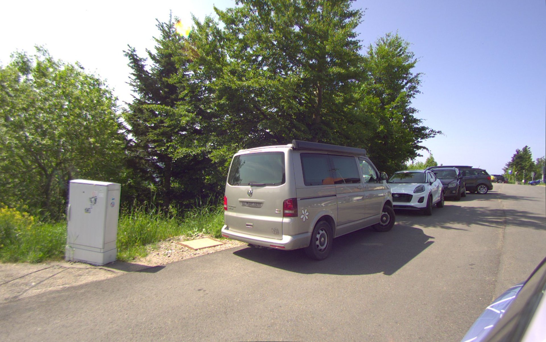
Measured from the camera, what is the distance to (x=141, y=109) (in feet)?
37.0

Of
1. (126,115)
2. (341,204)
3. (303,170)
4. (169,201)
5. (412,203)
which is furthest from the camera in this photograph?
(169,201)

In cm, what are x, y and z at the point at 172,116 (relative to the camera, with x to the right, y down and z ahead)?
(-328, -167, 960)

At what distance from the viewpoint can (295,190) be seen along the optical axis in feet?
14.6

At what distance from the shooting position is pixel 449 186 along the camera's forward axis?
13.9 metres

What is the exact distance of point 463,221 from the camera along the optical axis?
26.9 ft

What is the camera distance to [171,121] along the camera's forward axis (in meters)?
10.2

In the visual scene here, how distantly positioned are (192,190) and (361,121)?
302 inches

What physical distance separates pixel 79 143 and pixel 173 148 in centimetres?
296

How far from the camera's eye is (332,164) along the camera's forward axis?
5.33m

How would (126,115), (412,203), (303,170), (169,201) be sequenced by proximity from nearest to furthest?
(303,170), (412,203), (126,115), (169,201)

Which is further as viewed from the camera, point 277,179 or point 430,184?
point 430,184

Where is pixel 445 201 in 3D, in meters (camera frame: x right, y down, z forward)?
(8.38, 1.54, 13.41)

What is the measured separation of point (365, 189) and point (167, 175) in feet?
30.6

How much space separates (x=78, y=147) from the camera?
9.00 meters

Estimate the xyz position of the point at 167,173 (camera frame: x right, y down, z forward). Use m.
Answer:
(-4.59, 0.23, 12.71)

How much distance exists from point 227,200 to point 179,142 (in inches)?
207

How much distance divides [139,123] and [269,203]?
898cm

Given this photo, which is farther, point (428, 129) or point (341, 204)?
point (428, 129)

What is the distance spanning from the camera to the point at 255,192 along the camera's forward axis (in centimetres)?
482

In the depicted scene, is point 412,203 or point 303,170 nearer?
point 303,170

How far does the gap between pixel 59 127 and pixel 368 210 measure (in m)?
8.27

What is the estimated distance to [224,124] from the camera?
40.8 feet
